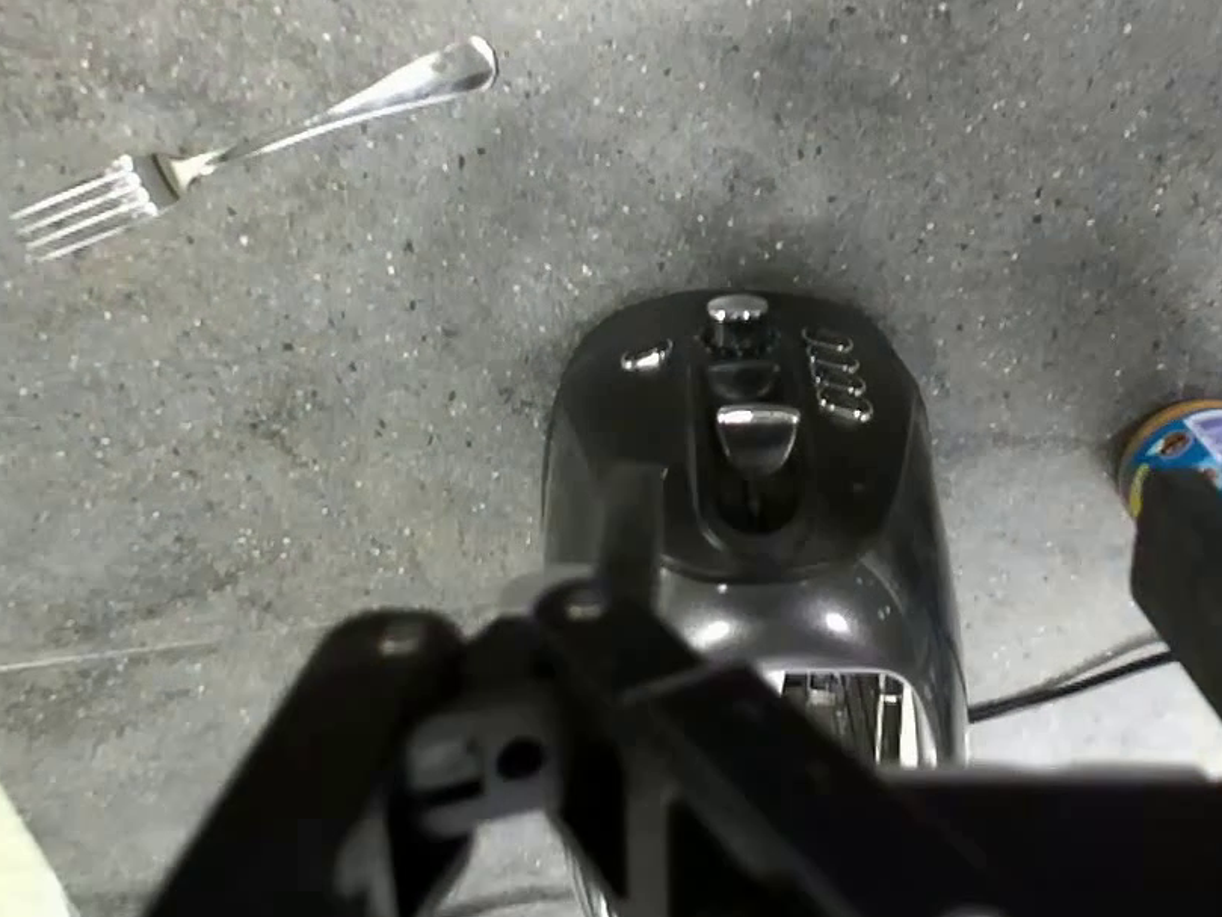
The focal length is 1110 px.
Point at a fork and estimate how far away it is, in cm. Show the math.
Pixel: (89, 212)
Endpoints: (20, 235), (491, 48)
Size in pixels = √((491 - 20)² + (235 - 48)²) = 507 px
Actual size ≈ 20.7 cm
Distance from the camera = focal length × actual size / size in pixels = 1110 × 20.7 / 507 = 45.3 cm
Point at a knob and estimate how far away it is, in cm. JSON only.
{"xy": [740, 333], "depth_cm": 41.3}
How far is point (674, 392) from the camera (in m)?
0.398
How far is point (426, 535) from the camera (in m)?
0.522
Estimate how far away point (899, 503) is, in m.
0.369
